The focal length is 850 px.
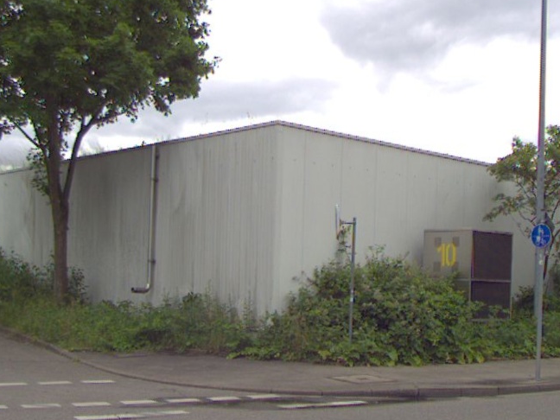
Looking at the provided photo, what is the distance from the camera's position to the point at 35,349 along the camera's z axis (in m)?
16.5

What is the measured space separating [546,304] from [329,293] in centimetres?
673

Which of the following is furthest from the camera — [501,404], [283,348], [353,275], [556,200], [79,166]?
[79,166]

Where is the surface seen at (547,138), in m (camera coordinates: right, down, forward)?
(6.43, -1.61, 20.87)

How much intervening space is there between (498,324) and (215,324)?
6.39 meters

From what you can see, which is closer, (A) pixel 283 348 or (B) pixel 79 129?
(A) pixel 283 348

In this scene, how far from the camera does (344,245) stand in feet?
63.4

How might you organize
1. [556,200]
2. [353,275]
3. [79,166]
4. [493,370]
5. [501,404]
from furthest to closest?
1. [79,166]
2. [556,200]
3. [353,275]
4. [493,370]
5. [501,404]

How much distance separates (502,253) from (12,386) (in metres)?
12.7

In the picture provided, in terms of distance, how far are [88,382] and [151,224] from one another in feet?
29.3

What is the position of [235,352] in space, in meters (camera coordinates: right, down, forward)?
(-0.88, 2.69, 16.55)

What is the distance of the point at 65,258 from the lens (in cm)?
2408

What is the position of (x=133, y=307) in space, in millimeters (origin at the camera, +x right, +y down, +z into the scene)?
(-3709, 2375, 21274)

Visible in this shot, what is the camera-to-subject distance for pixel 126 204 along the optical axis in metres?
21.9

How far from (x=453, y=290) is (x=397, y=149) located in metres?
3.75

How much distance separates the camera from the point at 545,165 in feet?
71.1

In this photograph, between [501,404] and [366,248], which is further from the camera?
[366,248]

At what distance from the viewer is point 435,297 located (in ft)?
58.7

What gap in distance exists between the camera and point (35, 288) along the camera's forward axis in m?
22.7

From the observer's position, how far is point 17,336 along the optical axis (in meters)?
18.7

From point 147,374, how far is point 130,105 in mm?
11114

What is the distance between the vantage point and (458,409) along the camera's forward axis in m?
11.2

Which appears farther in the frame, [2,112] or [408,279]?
[2,112]
